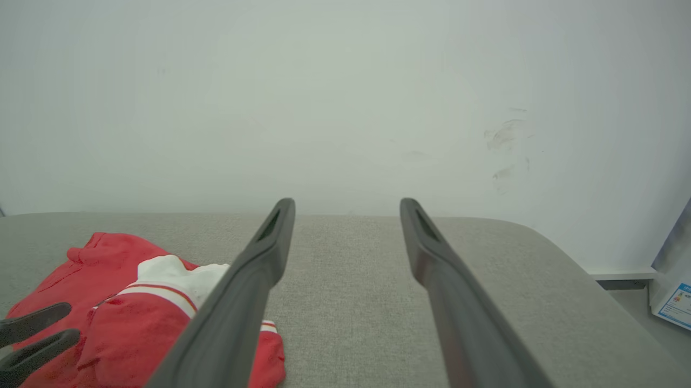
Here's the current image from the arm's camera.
Q1. Looking at this photo, is the surface at x=130, y=172 or the garment located at x=118, y=302 farther from where the picture was taken?
Options: the garment located at x=118, y=302 | the surface at x=130, y=172
A1. the surface at x=130, y=172

Q2. how far behind the surface at x=307, y=279, depth-wise, is the surface at x=431, y=40?
Options: 7.5 inches | 13.2 inches | 23.0 inches
A2. 7.5 inches

Q3. Which is closest to the camera between the surface at x=315, y=44 and the surface at x=362, y=268?
Options: the surface at x=362, y=268 | the surface at x=315, y=44
A3. the surface at x=362, y=268

Q4. How far into the scene is the surface at x=78, y=20, counting from the camera?
Options: 20.1 inches | 9.6 inches
A4. 20.1 inches

Q5. Estimate the camera's range to the surface at x=329, y=106.
Options: 4.9 inches | 22.2 inches | 10.4 inches
A5. 22.2 inches

Q6. Report the point-to-point distance between the surface at x=362, y=268 and the garment located at x=118, y=302.
Options: 19.9 inches | 9.5 inches
A6. 9.5 inches

Q7. Give an estimate of the distance between the surface at x=307, y=279 and the surface at x=329, y=106.
Options: 7.1 inches | 31.3 inches | 14.9 inches
A7. 14.9 inches

